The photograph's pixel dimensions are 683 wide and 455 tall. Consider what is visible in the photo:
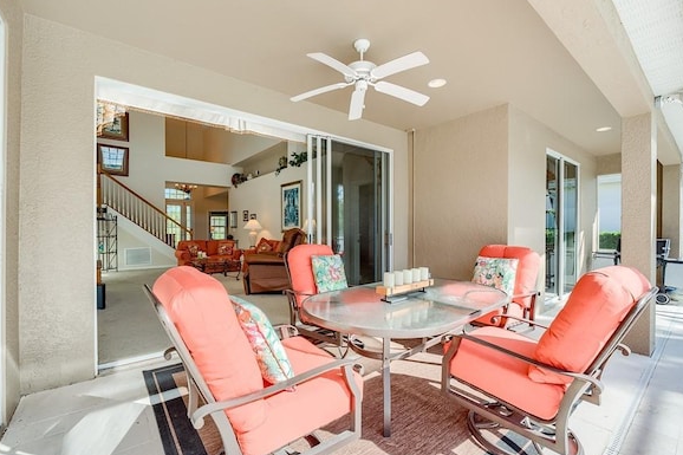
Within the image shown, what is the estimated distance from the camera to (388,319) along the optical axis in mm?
1779

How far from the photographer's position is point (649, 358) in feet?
9.61

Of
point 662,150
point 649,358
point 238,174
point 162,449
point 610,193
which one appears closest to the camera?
point 162,449

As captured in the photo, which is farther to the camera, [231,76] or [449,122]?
[449,122]

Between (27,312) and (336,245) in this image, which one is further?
(336,245)

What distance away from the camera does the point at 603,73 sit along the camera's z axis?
248cm

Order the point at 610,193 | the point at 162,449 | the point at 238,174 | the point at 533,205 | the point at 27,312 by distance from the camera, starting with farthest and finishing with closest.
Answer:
the point at 238,174 → the point at 610,193 → the point at 533,205 → the point at 27,312 → the point at 162,449

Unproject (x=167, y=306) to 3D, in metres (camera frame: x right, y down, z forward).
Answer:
(-0.61, 0.28, 1.08)

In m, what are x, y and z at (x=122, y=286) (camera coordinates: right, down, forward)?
(-4.34, 1.17, 6.13)

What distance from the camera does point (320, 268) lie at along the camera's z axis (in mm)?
2919

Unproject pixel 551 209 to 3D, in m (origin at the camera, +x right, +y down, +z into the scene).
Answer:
(3.22, -0.27, 4.90)

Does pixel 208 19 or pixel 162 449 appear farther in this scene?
pixel 208 19

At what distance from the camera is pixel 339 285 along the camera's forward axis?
3.00 m

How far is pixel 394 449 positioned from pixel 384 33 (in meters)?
2.76

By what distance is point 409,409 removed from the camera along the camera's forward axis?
202 centimetres

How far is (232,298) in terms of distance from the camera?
4.56 feet

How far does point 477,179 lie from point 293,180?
185 inches

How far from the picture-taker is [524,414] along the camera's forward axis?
1460 mm

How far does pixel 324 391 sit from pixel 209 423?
102 cm

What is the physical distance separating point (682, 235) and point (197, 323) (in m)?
8.45

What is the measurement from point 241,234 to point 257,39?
831cm

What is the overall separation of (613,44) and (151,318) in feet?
16.7

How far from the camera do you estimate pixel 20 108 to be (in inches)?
85.1
